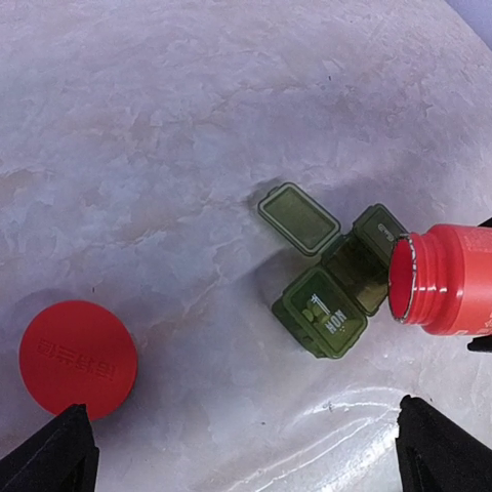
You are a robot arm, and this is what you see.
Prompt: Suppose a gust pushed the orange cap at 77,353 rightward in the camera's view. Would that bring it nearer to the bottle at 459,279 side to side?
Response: yes

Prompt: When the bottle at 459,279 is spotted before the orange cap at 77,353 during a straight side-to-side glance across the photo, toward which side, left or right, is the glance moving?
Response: left

